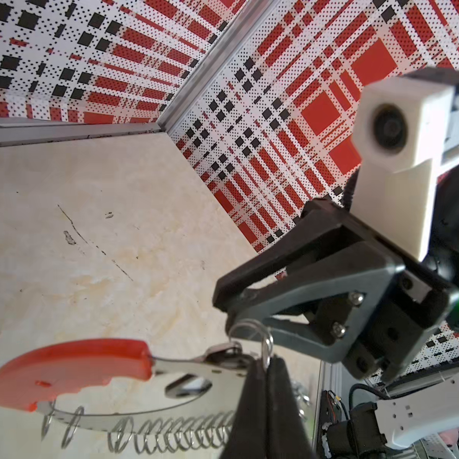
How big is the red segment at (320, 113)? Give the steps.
Physical size ~ 6.7 cm
Edge pixels: (311, 102), (330, 124)
Size in pixels = sqrt((330 - 311)**2 + (124 - 102)**2) = 29 px
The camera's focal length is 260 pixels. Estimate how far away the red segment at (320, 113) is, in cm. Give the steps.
Depth = focal length * physical size / size in pixels = 260 * 6.7 / 29 = 60.1 cm
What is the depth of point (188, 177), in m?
0.658
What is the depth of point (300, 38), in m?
0.582
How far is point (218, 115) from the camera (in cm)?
69.0
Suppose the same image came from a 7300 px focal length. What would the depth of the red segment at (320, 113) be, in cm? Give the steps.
Depth = focal length * physical size / size in pixels = 7300 * 6.7 / 29 = 1686.6 cm
